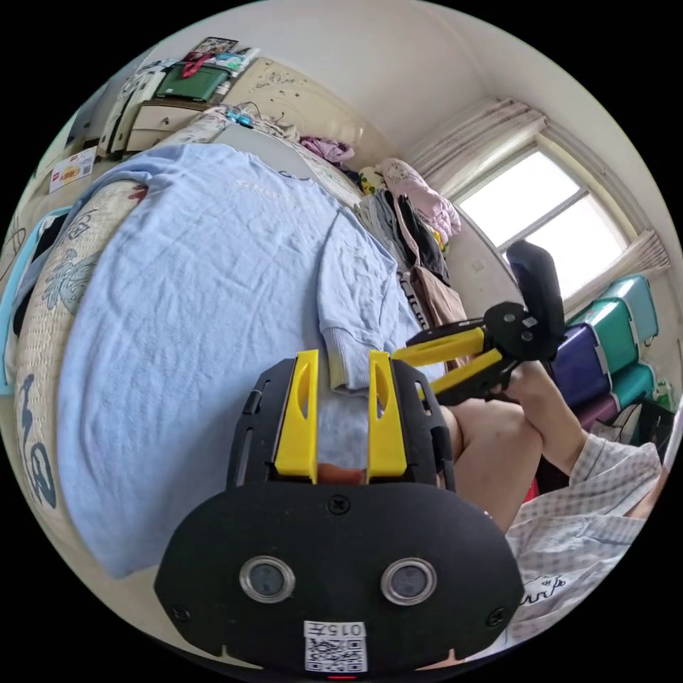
<question>Is point 501,289 further back in the scene than point 433,198?</question>
<answer>Yep.</answer>
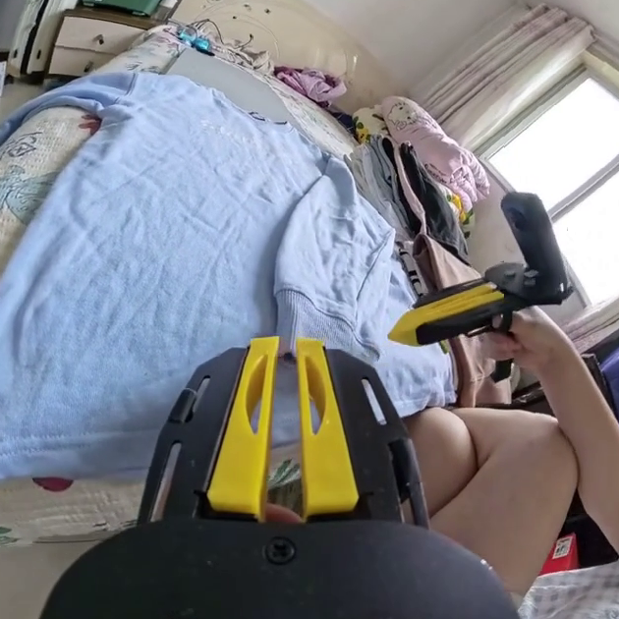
<question>Is point 77,176 further back in the scene than point 70,242?</question>
<answer>Yep.</answer>
